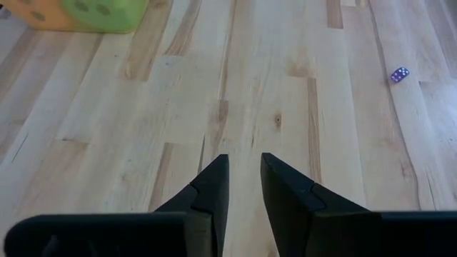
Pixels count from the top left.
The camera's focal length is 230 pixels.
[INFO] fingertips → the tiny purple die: 288mm.
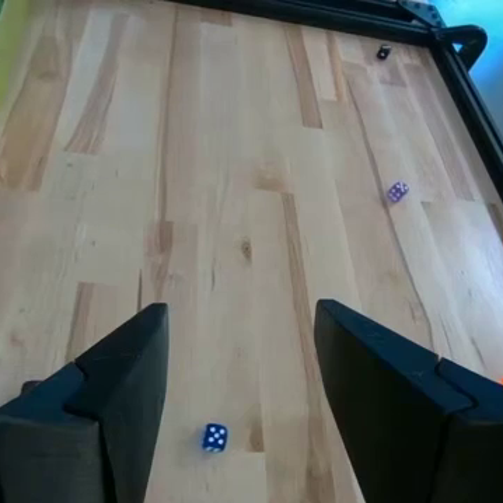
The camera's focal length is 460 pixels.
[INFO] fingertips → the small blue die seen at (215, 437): 191mm.
